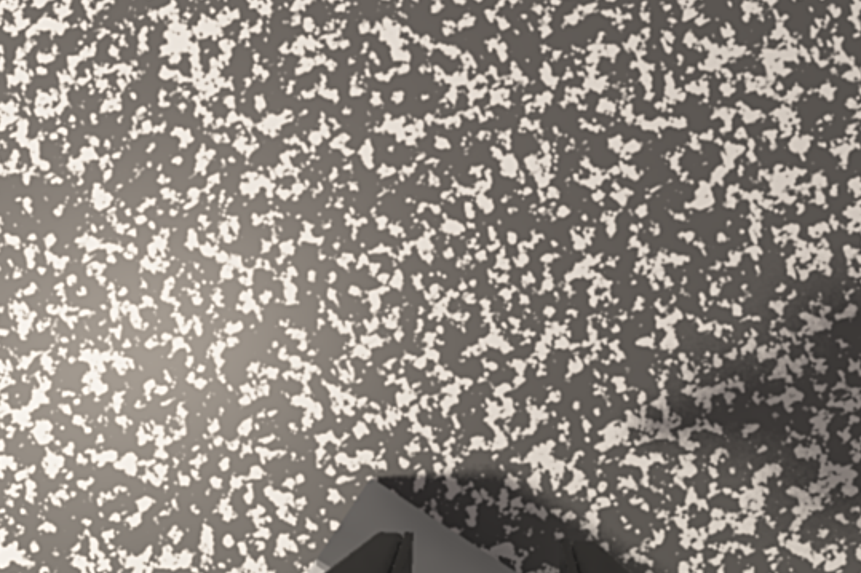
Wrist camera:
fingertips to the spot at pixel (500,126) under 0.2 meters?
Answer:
yes
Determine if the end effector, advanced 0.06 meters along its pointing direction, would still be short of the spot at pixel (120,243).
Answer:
yes
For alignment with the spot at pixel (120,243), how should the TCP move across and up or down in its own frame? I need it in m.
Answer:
left: 0.124, up: 0.065
